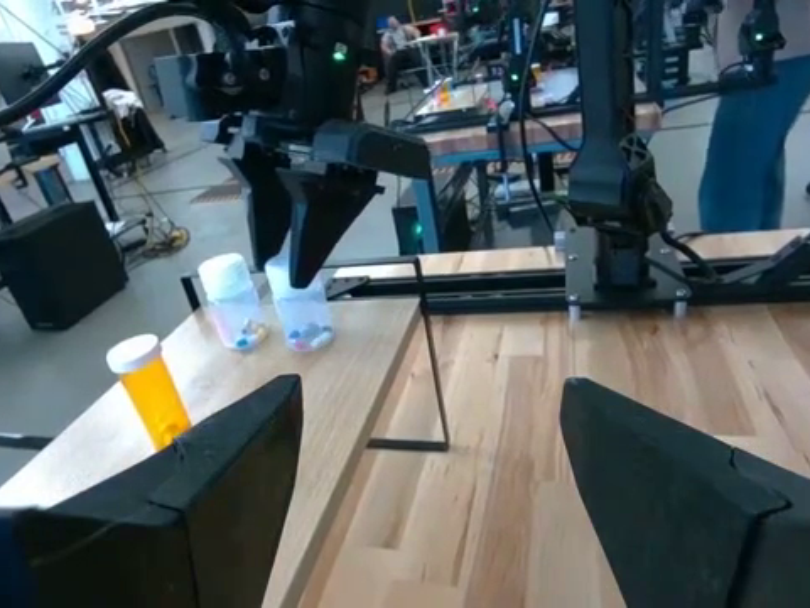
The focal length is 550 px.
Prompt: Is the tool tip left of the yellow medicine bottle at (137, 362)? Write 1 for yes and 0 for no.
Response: 0

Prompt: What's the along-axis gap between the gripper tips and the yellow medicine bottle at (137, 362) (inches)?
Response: 6.0 in

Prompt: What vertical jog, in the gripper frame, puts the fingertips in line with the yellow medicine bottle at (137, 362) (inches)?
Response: down: 2.5 in

